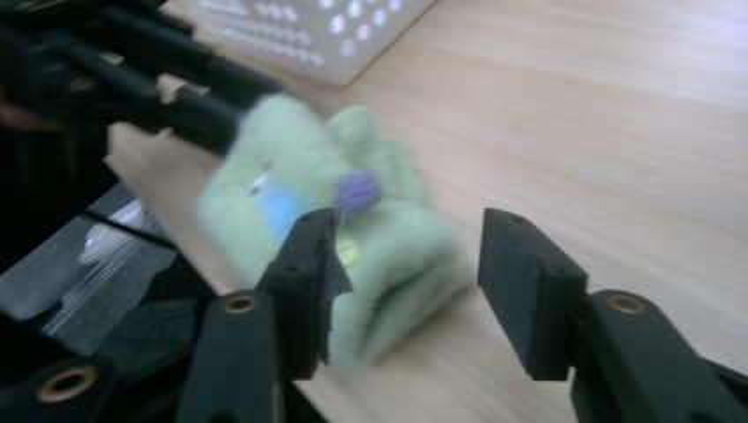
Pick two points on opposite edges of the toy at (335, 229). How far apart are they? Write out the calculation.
Physical size ≈ 11.0 cm
Opposite edges: (245, 116), (413, 327)
Size in the image = √((413 - 245)² + (327 - 116)²) = 270 px
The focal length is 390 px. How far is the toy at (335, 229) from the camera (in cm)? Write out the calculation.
Depth = focal length × physical size / size in the image = 390 × 11.0 / 270 = 15.9 cm
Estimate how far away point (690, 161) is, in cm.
14.6
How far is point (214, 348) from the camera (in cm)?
5.7
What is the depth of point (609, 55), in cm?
18.8
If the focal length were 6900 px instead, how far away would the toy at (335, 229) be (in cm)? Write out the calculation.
Depth = focal length × physical size / size in the image = 6900 × 11.0 / 270 = 281.1 cm
